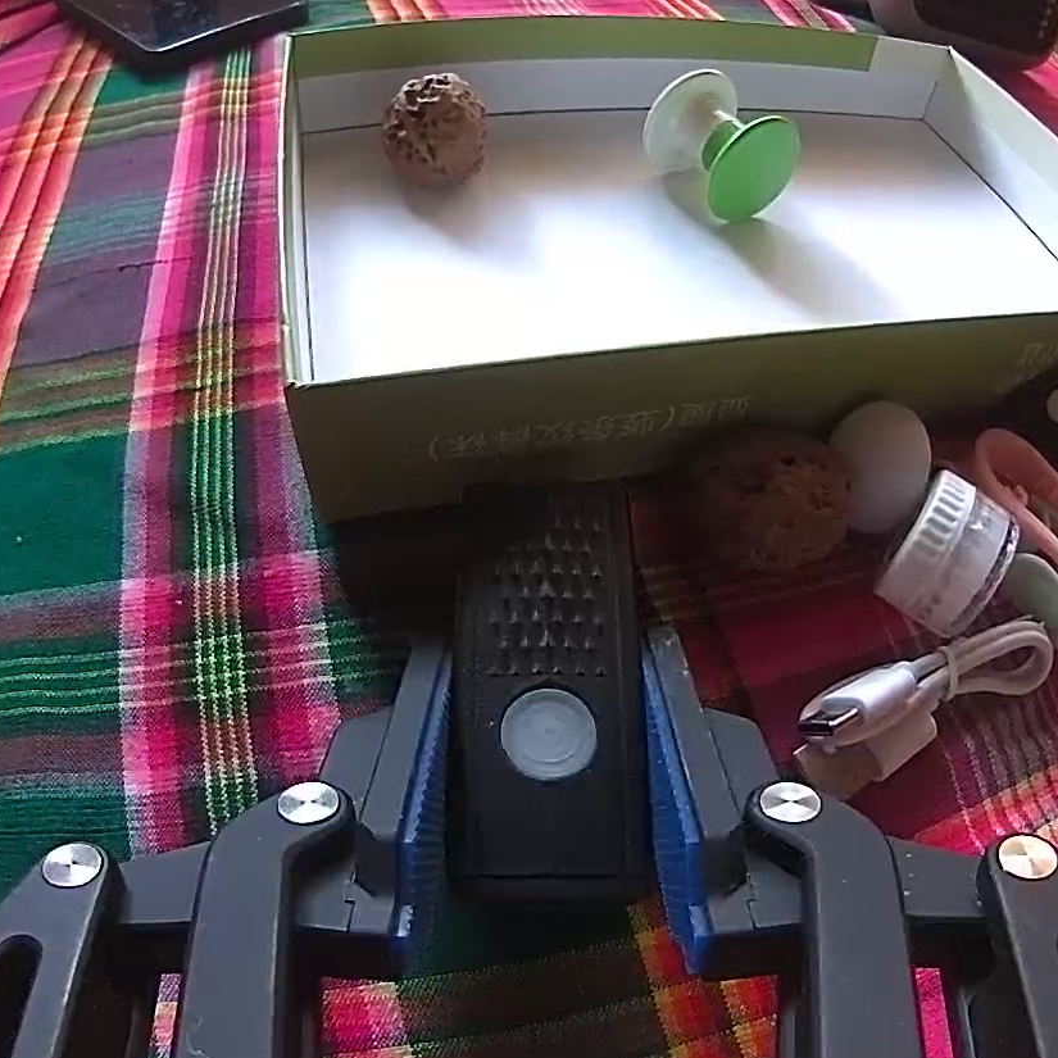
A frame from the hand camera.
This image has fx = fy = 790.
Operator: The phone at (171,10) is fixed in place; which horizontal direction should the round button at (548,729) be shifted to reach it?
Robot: Left
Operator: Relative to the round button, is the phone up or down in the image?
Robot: Up
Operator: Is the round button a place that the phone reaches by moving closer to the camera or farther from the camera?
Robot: Closer
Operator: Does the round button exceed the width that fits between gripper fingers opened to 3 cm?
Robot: No
